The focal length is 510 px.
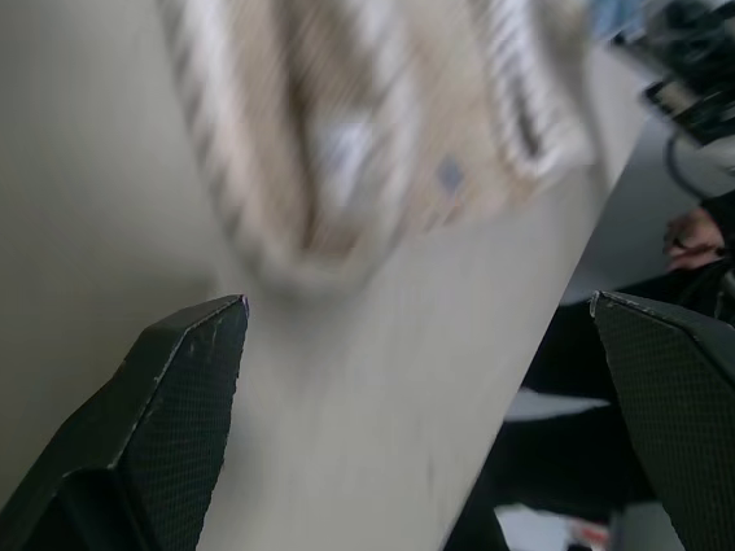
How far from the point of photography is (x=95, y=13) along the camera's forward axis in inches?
3.97

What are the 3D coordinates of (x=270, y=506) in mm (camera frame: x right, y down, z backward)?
(-23, 54, -120)

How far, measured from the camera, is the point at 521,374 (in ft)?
0.816

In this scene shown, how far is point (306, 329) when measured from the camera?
0.135 meters

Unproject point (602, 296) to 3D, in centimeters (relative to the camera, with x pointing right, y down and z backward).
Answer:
(4.7, 0.4, -10.1)

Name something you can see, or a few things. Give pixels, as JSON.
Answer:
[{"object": "towel", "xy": [385, 153]}]

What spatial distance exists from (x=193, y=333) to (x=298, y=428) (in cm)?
6.3

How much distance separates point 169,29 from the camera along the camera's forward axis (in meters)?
0.112

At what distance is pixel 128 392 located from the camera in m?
0.064

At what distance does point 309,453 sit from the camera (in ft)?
0.433

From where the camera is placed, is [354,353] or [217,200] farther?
[354,353]

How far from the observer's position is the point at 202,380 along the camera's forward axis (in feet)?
0.254

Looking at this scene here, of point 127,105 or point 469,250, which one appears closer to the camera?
point 127,105

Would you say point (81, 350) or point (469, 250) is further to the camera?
point (469, 250)

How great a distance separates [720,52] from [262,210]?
239 millimetres

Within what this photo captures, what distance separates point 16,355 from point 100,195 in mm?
33

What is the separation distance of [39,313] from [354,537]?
10.1 centimetres

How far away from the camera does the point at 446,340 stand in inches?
7.63
